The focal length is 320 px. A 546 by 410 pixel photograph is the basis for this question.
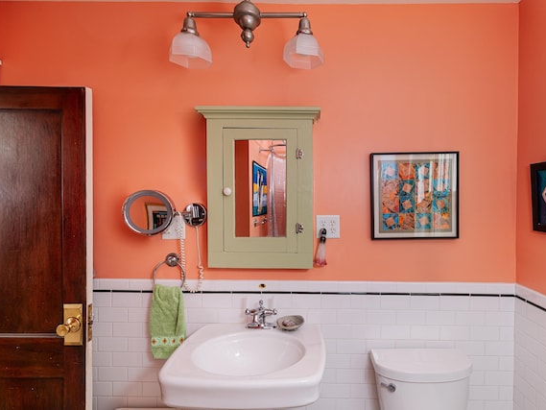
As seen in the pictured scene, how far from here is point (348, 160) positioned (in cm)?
154

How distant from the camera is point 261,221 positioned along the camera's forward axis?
5.02ft

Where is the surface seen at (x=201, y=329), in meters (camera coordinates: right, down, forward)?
(-0.33, 0.58, 1.51)

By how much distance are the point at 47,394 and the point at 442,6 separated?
8.10ft

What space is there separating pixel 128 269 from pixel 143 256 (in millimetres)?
98

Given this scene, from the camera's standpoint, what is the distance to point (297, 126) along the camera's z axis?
148 centimetres

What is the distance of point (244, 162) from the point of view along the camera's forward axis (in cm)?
153

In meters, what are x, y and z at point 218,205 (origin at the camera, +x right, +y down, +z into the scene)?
(-0.25, 0.00, 1.52)

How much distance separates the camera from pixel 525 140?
1439 mm

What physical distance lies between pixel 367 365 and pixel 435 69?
144 centimetres

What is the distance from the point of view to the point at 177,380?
1.09 m

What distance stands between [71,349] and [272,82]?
4.82 ft

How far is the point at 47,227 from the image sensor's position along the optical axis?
1405 mm

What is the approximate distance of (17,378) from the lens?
1403 mm

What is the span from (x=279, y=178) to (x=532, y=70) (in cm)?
121

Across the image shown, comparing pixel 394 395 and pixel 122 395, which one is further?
pixel 122 395

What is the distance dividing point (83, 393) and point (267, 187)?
3.85ft

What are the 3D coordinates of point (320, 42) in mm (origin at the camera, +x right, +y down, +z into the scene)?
(225, -771, 1536)

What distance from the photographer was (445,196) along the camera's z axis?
1500 mm

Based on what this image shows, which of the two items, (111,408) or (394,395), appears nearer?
(394,395)
